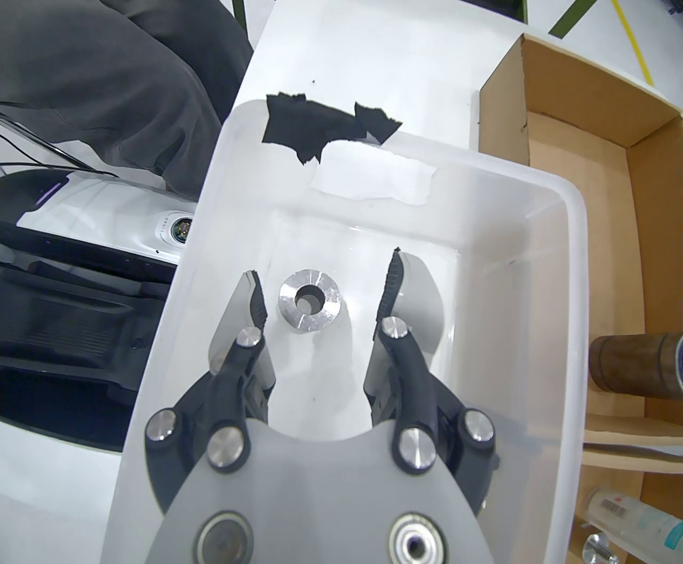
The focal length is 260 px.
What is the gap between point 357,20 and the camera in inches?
10.91

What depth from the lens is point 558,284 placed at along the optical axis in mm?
132

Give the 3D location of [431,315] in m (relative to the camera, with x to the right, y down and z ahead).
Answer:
(0.039, 0.017, 0.101)

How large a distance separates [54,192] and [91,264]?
14.6 cm

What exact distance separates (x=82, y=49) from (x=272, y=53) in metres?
0.252

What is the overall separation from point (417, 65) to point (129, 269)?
57.2cm

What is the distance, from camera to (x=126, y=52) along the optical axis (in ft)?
0.966

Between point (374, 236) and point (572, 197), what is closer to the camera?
point (572, 197)

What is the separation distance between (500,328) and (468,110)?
9.25 inches

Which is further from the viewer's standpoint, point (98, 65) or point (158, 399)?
point (98, 65)

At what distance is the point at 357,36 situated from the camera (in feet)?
0.892

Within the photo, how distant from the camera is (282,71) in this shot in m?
0.253

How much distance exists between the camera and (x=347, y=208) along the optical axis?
20.4 cm

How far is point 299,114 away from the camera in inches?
5.00

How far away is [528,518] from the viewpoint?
0.113 meters

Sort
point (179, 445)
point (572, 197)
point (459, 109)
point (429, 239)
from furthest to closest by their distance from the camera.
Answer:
point (459, 109) → point (429, 239) → point (572, 197) → point (179, 445)

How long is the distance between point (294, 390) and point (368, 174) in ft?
0.535

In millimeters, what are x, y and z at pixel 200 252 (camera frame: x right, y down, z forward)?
(-57, -8, 109)

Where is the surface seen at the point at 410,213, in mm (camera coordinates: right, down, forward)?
(58, -45, 192)

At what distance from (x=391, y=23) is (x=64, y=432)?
0.735m

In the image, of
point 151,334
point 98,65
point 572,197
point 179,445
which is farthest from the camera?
point 151,334

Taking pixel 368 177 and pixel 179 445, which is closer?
pixel 179 445

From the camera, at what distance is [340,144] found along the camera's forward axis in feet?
0.458
